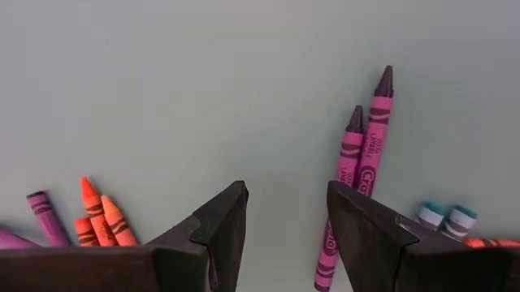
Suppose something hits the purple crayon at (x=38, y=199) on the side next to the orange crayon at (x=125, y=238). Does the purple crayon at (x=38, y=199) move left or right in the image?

left

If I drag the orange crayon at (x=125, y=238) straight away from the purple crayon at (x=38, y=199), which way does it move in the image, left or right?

right

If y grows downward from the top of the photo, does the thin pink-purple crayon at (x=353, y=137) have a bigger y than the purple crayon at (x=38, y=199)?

no

